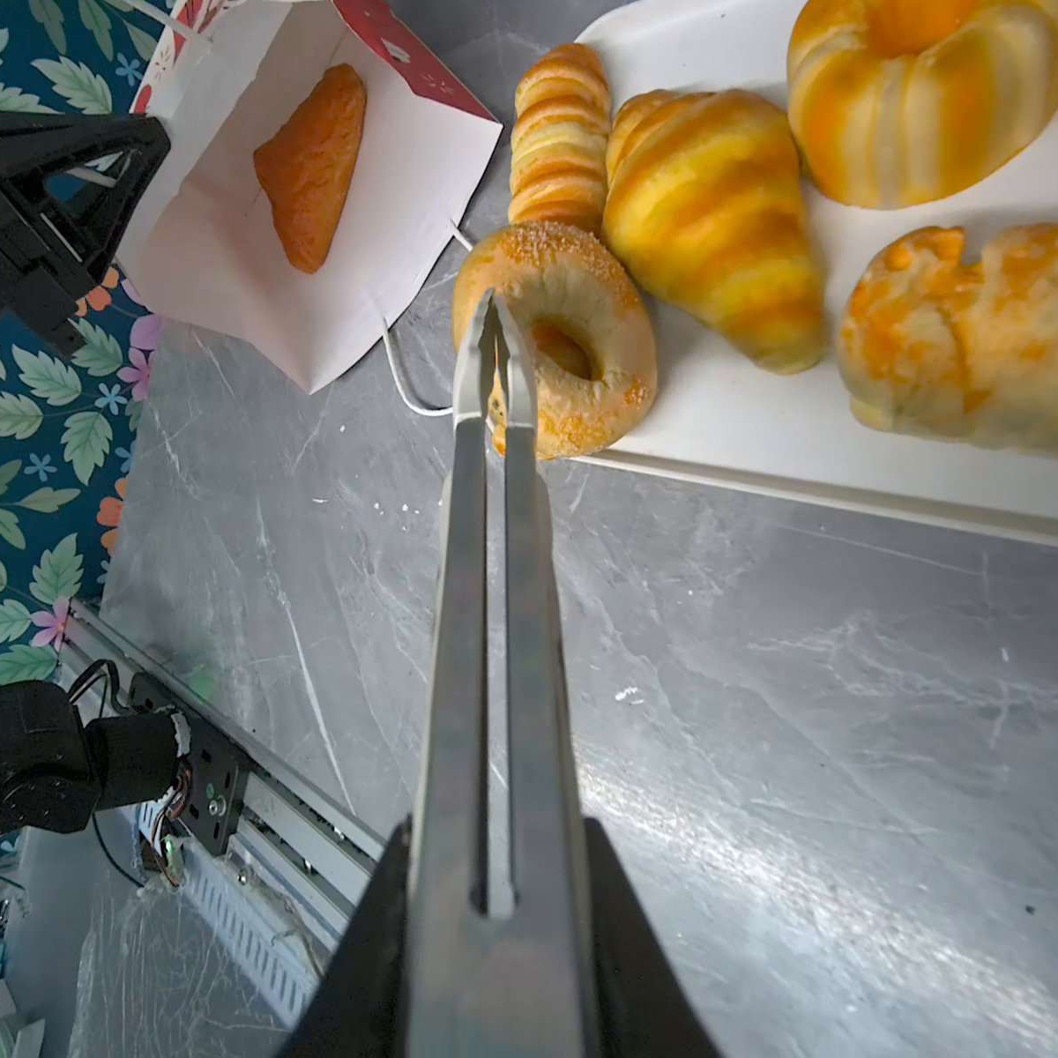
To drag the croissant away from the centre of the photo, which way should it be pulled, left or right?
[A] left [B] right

[B] right

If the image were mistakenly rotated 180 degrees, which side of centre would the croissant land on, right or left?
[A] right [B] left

[B] left

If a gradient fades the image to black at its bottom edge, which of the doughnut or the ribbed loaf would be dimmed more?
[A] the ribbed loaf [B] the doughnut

[B] the doughnut

